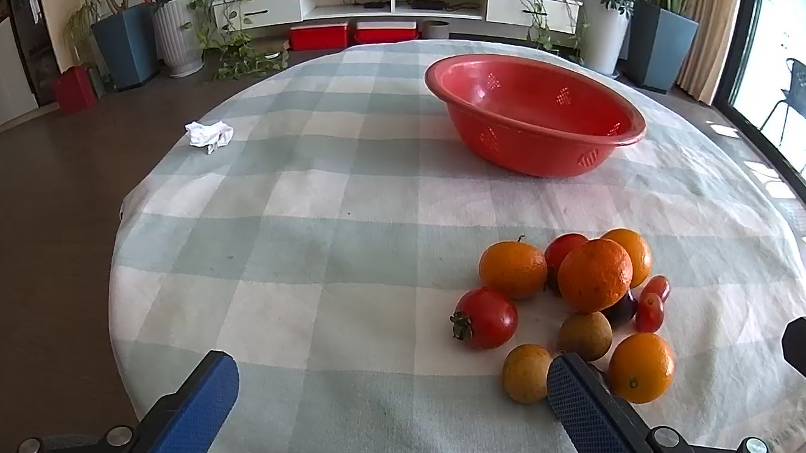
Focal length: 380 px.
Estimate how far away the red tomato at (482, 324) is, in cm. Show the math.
Actual size ≈ 2.9 cm
Endpoints: (471, 345), (499, 293)
Apparent size = √((499 − 471)² + (345 − 293)²) = 59 px
Distance from the camera = focal length × actual size / apparent size = 380 × 2.9 / 59 = 18.7 cm
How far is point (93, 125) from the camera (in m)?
1.617
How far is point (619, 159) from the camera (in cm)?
31.7
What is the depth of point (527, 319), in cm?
19.7
